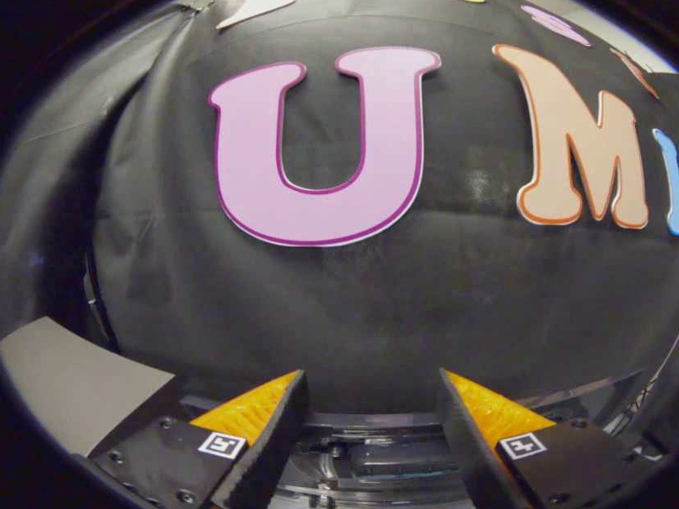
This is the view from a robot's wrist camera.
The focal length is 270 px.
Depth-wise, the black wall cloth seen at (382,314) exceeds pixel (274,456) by 24.9 cm.
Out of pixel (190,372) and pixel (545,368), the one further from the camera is pixel (190,372).
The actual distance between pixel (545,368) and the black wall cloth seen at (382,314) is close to 29.2 cm.
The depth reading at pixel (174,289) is 41.0 cm.
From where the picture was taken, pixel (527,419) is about 6.8 cm away.
